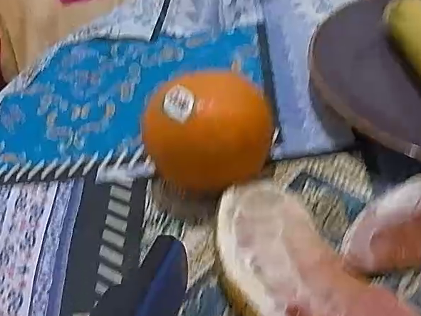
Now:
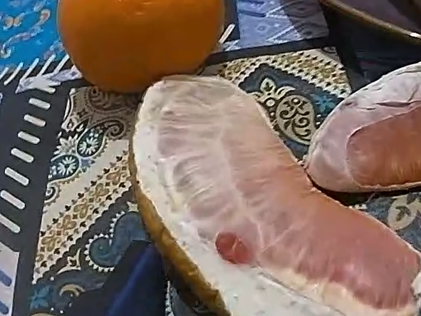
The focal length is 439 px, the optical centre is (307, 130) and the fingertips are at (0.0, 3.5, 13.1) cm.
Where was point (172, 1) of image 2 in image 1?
[238, 130]
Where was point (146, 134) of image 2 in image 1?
[226, 234]
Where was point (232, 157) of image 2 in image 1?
[289, 251]
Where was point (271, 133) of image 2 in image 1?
[313, 231]
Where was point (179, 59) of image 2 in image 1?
[242, 170]
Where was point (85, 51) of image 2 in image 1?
[170, 164]
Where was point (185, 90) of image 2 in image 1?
[249, 196]
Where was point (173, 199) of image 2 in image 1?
[252, 281]
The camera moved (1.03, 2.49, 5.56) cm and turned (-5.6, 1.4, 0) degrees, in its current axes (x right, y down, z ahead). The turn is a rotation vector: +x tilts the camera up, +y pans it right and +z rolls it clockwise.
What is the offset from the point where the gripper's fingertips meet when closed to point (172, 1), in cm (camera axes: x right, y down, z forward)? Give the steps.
Match in image 1: (238, 130)
Lens distortion: too large to triangulate
Estimated depth ~ 14.1 cm
Right of the camera ~ -4.6 cm
Down from the camera ~ -4.4 cm
From the fingertips = (right, down, depth) - fingertips = (-4.6, -4.4, 14.1) - (0.0, 3.5, 13.1) = (-4.6, -7.9, 1.0) cm
Between the fingers? no
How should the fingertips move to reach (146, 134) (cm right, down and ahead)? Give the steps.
Match in image 1: (226, 234)
Lens distortion: small
Without the rotation = (226, 234) rotated by (5.6, -1.4, 0) degrees = (216, 190)
Parallax in x = 216 - 146 = 70 px
Pixels from centre = 216 - 307 = -91 px
Depth = (focal length * move right - pixels from centre * move ahead) / parallax = (439 * 1.03 - (-91) * 5.56) / 70 = (452.17 - (-505.96)) / 70 = 958.13 / 70 = 13.7 cm
Right of the camera ~ -5.3 cm
Down from the camera ~ 0.1 cm
From the fingertips = (right, down, depth) - fingertips = (-5.3, 0.1, 13.7) - (0.0, 3.5, 13.1) = (-5.3, -3.4, 0.6) cm
Between the fingers? no
